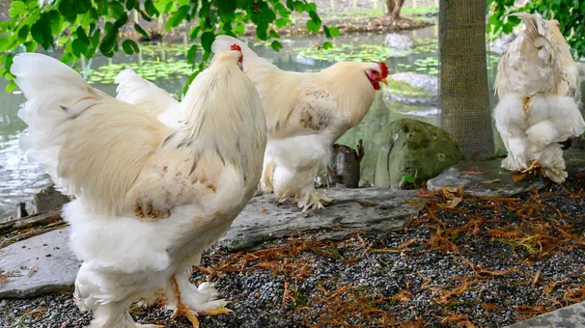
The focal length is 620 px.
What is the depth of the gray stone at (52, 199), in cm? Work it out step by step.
Edge pixels: (29, 207), (69, 198)
Real size ≈ 31.0 cm
Apparent size = √((69 − 29)² + (207 − 198)²) = 41 px
Depth = focal length × real size / apparent size = 620 × 31.0 / 41 = 468.8 cm
